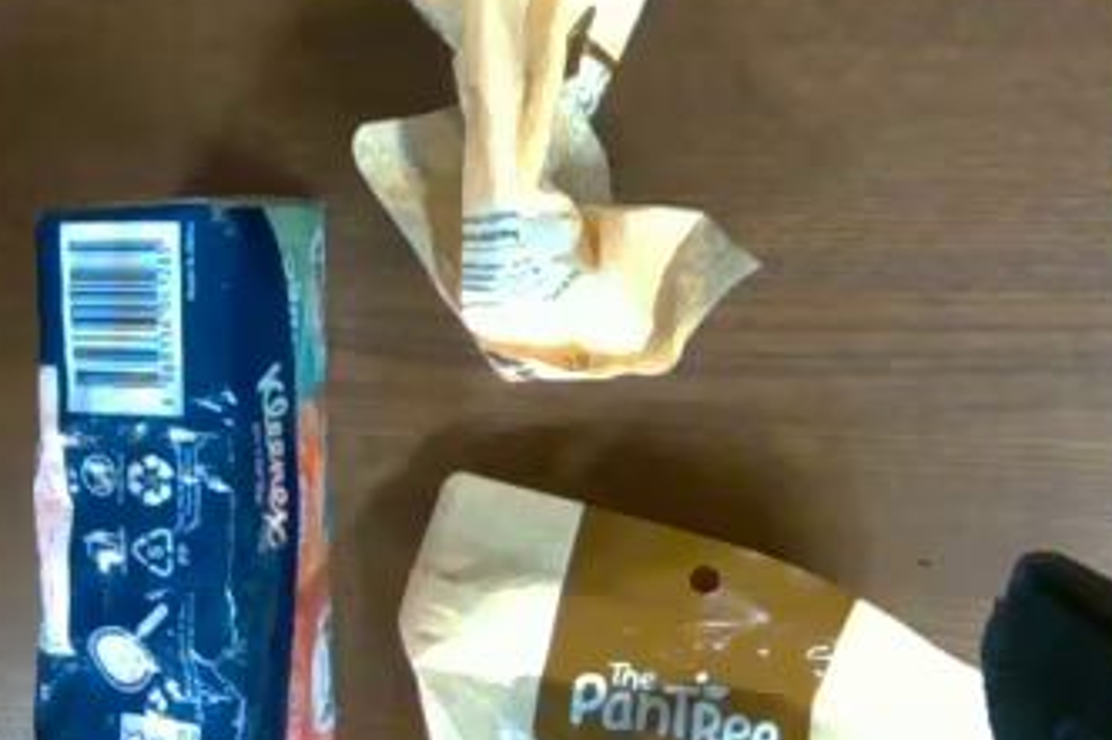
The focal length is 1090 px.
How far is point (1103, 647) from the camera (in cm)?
7.8
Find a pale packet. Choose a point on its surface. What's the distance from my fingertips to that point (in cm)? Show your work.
Where the fingertips would meet: at (453, 621), depth ≈ 9.5 cm
Pale packet: at (668, 688), depth ≈ 27.9 cm
Ahead = object depth - fingertip depth = 27.9 - 9.5 = 18.4 cm
Right of the fingertips ≈ 5.3 cm
Down from the fingertips ≈ 8.2 cm
Distance = √(ahead² + right² + down²) = √(18.4² + 5.3² + 8.2²) = 20.8 cm
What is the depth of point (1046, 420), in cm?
29.0
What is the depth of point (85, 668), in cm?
26.6
